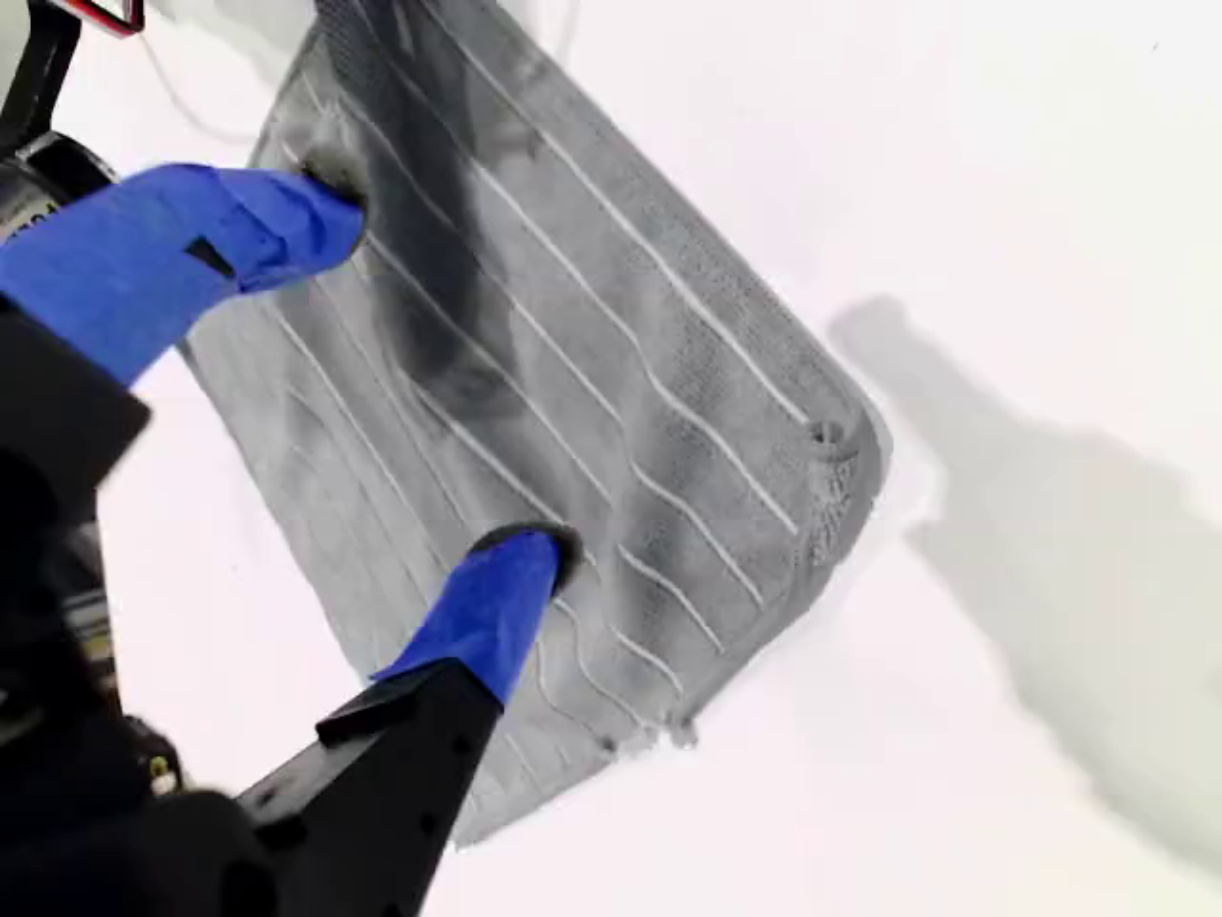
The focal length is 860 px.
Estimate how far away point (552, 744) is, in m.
0.357
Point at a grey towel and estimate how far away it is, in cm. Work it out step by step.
Location: (541, 342)
Edge pixels: (309, 40), (708, 698)
Size in pixels = sqrt((708 - 309)^2 + (698 - 40)^2) = 770 px
Physical size ≈ 29.0 cm
Distance = focal length * physical size / size in pixels = 860 * 29.0 / 770 = 32.4 cm
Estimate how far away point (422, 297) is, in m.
0.329
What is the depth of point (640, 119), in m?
0.252
